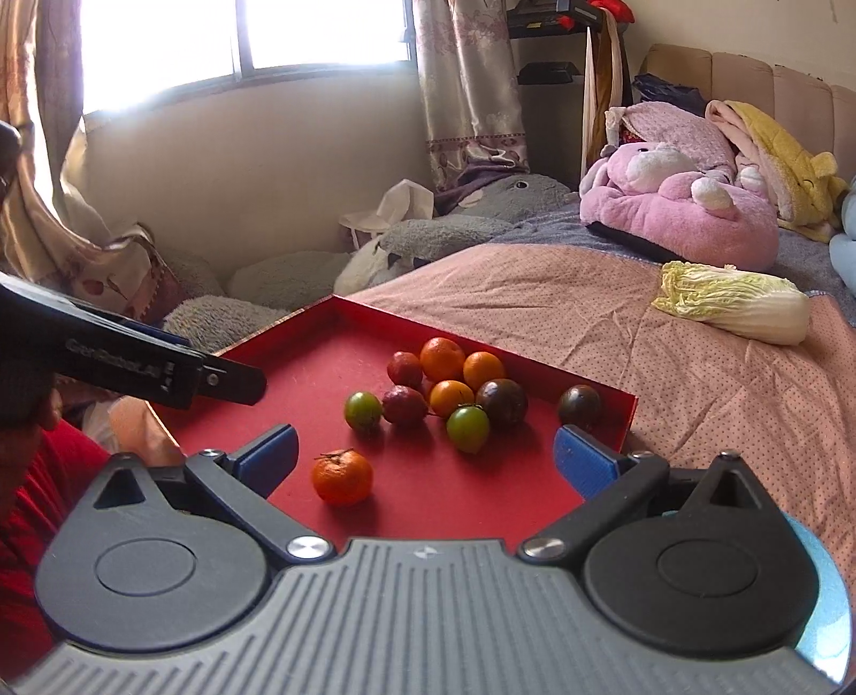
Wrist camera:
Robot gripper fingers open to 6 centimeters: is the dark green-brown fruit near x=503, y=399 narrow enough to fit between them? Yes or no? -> Yes.
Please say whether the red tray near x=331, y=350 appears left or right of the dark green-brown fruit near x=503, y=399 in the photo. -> Left.
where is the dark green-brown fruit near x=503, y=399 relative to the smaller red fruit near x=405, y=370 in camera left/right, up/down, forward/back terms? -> 7.4 centimeters right / 1.8 centimeters down / 4.7 centimeters back.
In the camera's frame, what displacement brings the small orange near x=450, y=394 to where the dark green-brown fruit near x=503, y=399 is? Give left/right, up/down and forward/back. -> 3.8 centimeters right / 0.2 centimeters down / 1.3 centimeters back.
